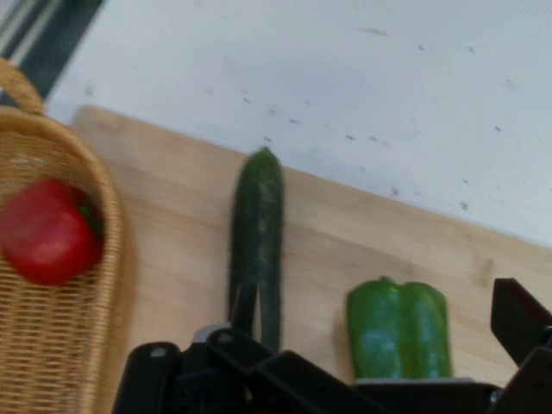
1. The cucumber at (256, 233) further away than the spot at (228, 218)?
No.
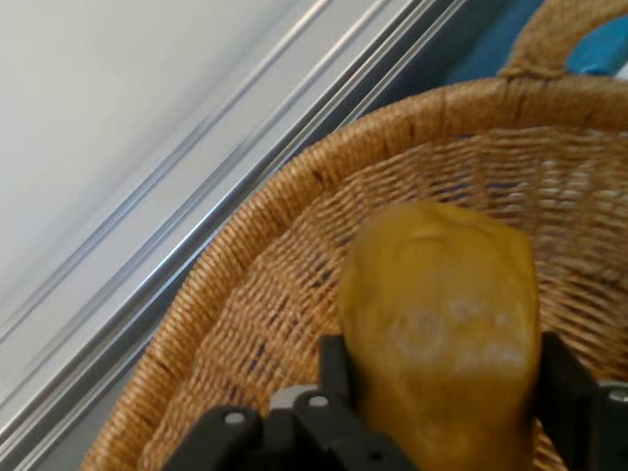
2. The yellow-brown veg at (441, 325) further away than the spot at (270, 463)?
Yes.
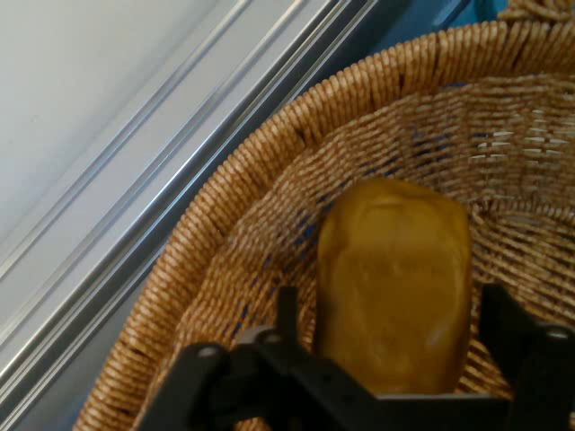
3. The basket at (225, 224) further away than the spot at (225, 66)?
No.
